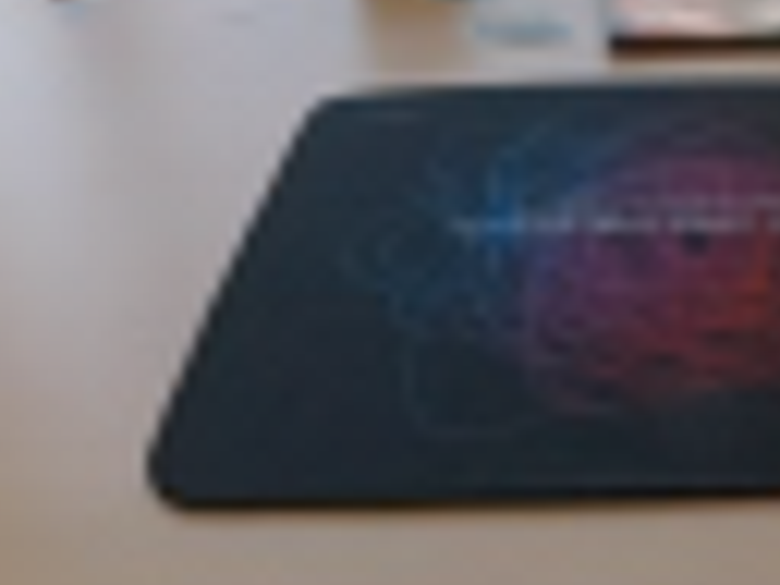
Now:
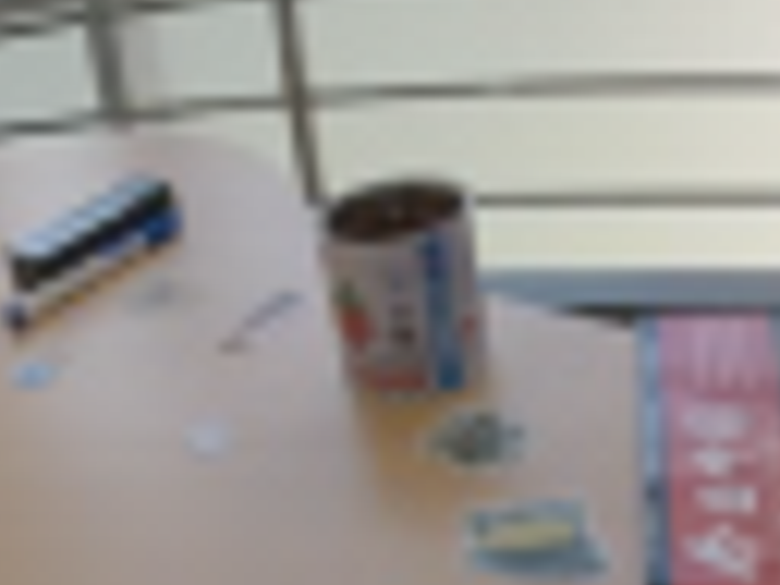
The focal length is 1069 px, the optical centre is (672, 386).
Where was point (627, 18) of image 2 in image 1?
out of view
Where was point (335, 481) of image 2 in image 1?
[356, 17]
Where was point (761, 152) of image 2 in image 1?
out of view
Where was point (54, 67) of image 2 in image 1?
out of view
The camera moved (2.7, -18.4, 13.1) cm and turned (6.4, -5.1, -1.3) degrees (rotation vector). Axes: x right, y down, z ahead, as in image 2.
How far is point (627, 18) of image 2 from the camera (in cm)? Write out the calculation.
Match in image 1: out of view, so can't triangulate
Estimated depth ~ 172.0 cm
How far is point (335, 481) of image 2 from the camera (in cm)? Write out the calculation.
Match in image 1: (356, 17)
Lens distortion: too large to triangulate
Estimated depth ~ 44.4 cm
